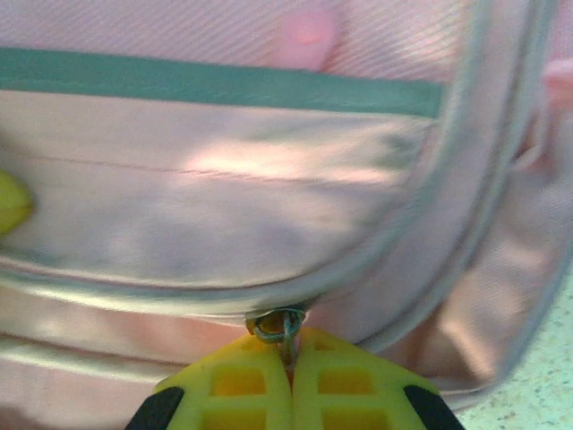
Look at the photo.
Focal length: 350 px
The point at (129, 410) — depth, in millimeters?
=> 113 millimeters
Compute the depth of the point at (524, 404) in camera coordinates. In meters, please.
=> 0.154 meters
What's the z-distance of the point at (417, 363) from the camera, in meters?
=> 0.108 meters
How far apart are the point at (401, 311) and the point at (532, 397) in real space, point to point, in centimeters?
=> 10.7 centimeters
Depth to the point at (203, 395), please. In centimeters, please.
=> 6.1 centimeters
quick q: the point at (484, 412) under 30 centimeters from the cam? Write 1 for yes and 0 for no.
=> 1
